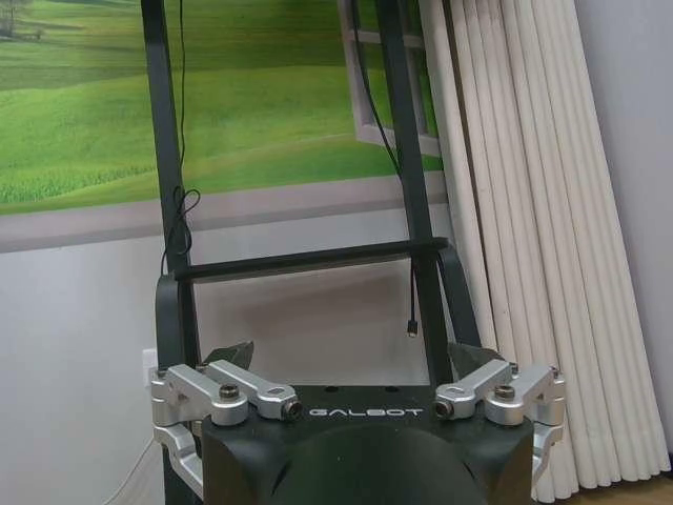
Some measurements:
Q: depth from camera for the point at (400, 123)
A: 0.914 m
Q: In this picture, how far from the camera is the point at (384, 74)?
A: 1.032 m
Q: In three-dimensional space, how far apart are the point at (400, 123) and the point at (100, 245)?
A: 0.728 m
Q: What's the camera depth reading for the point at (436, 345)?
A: 0.885 m
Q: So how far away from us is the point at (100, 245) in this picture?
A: 0.924 m
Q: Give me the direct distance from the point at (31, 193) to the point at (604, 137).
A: 1.324 m
